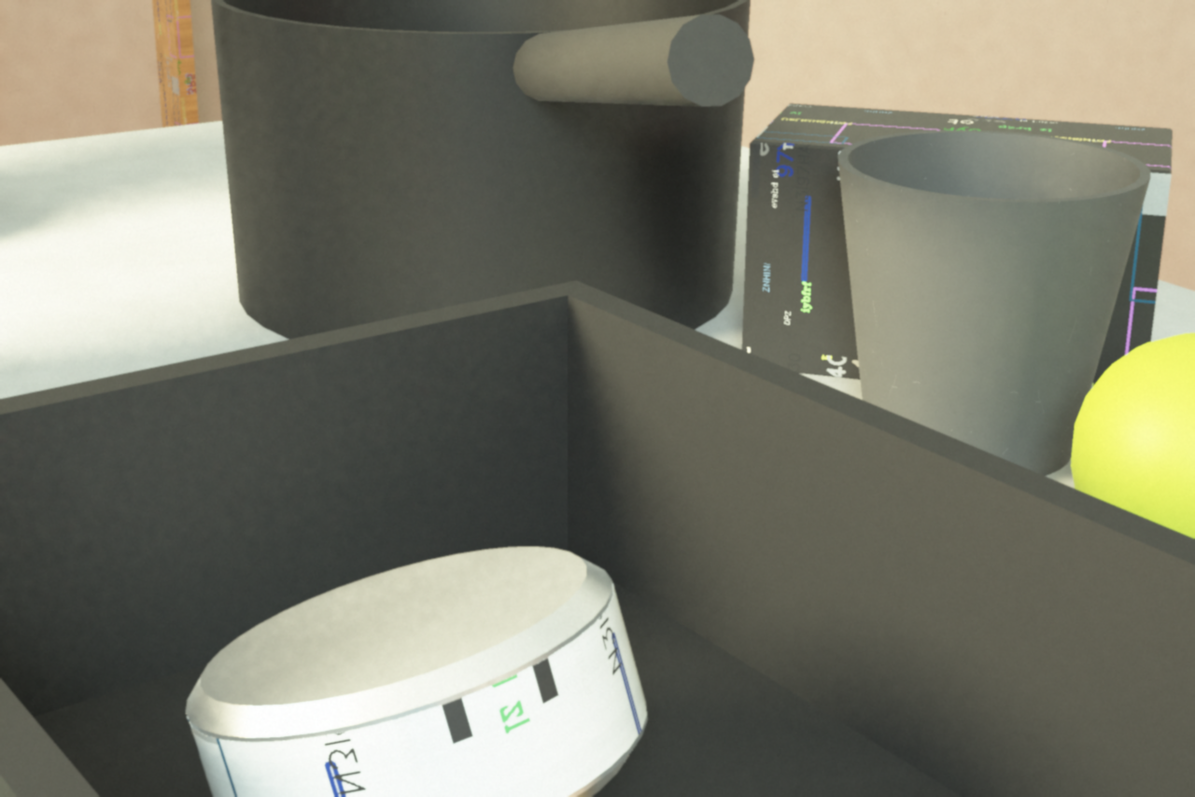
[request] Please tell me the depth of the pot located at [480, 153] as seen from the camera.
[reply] I'd say 0.602 metres.
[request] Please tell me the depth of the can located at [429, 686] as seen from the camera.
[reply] I'd say 0.314 metres.
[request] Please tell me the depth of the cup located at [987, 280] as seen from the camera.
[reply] I'd say 0.506 metres.
